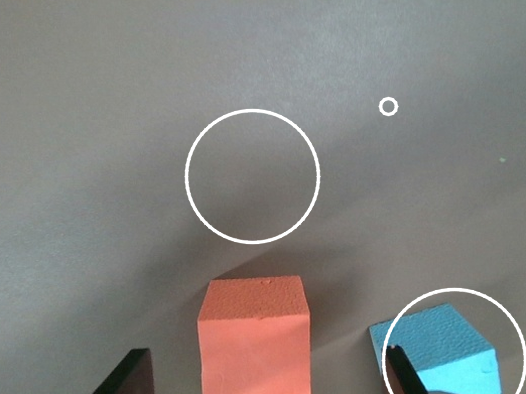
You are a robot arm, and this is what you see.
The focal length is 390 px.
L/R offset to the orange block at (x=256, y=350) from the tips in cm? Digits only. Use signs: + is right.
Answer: -0.8
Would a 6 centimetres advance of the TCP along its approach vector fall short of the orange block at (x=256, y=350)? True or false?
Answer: false
